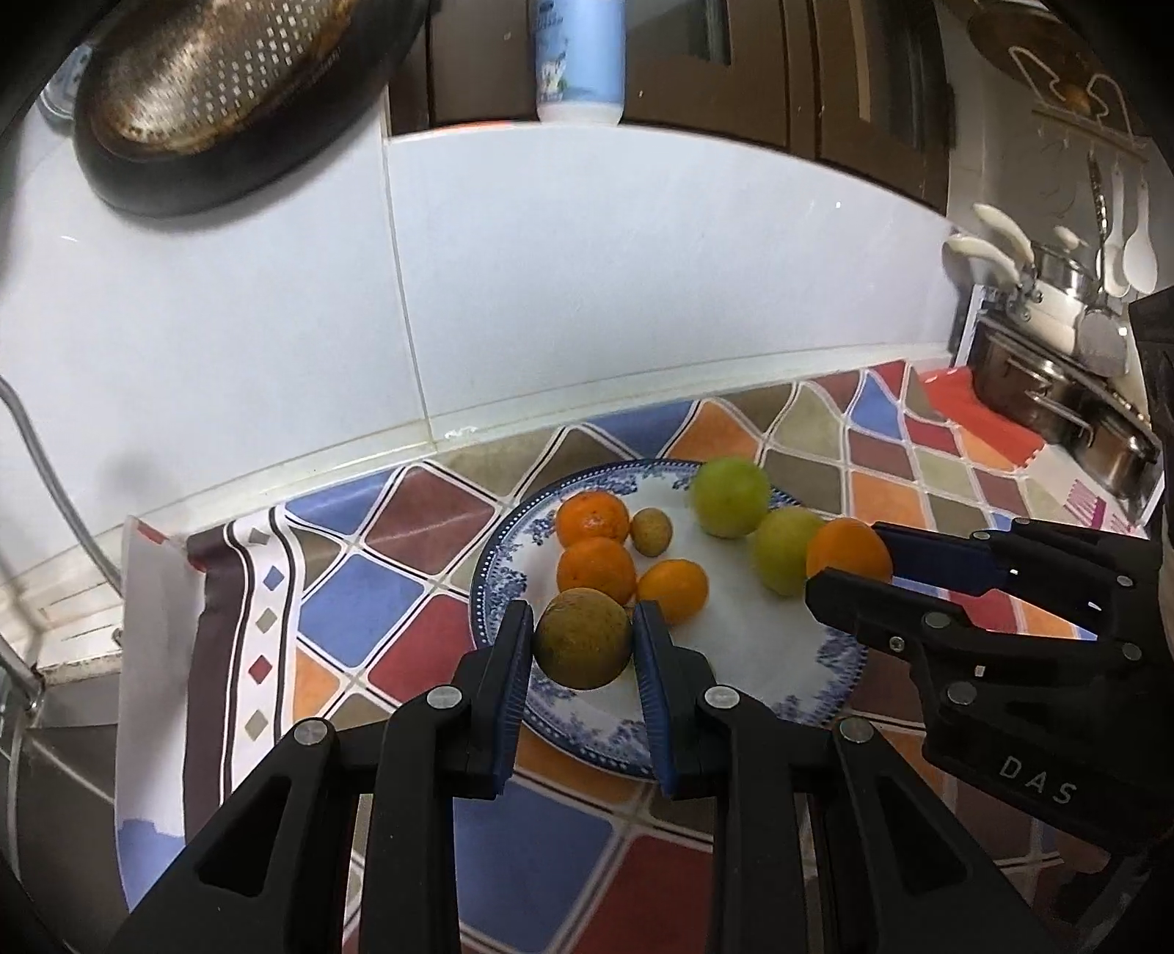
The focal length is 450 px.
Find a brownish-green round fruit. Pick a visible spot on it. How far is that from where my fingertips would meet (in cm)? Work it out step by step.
Where the fingertips would meet: pixel (580, 616), depth ~ 13.1 cm
Brownish-green round fruit: pixel (585, 634), depth ~ 10.8 cm
Ahead = object depth - fingertip depth = 10.8 - 13.1 = -2.3 cm
Right of the fingertips ~ 0.1 cm
Down from the fingertips ~ -0.1 cm
Total distance = sqrt(ahead**2 + right**2 + down**2) = sqrt((-2.3)**2 + 0.1**2 + (-0.1)**2) = 2.3 cm
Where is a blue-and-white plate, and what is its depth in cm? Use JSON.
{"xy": [764, 643], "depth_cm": 20.9}
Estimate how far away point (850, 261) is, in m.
0.34
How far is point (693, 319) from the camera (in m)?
0.32
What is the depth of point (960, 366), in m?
0.48
